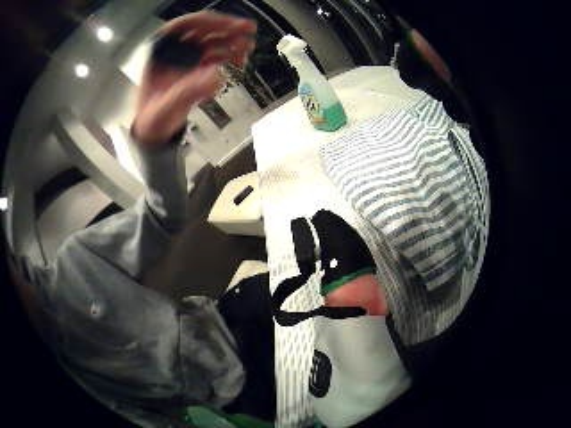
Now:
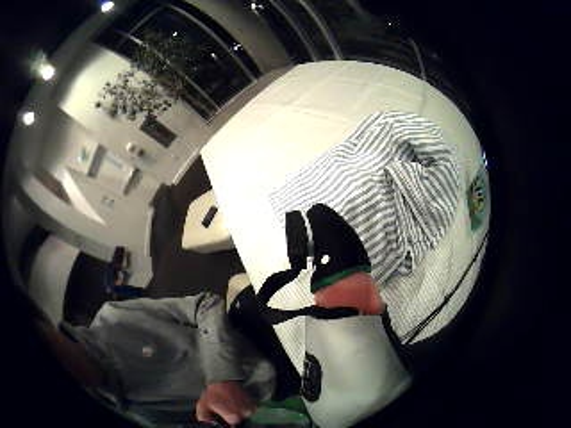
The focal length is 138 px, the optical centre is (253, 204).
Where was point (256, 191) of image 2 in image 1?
[303, 150]
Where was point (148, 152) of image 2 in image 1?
[202, 129]
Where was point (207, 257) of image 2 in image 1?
[230, 238]
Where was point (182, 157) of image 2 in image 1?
[232, 143]
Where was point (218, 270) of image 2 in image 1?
[236, 251]
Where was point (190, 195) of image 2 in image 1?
[230, 176]
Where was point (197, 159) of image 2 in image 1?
[245, 147]
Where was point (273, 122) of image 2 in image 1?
hidden
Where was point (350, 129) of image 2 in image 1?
[415, 106]
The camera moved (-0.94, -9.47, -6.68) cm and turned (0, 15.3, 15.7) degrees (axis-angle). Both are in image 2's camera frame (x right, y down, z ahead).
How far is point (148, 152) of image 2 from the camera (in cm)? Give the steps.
Match in image 1: (202, 129)
Lens distortion: too large to triangulate
Depth ≈ 215.3 cm
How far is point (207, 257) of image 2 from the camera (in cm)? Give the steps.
Match in image 1: (230, 238)
Lens distortion: small
Corrected for the turn = (230, 238) rotated by (0, -15.3, -15.7) degrees = (201, 251)
Shift in x = 201 − 207 = -6 px, too small to triangulate
Depth ≈ 118.8 cm
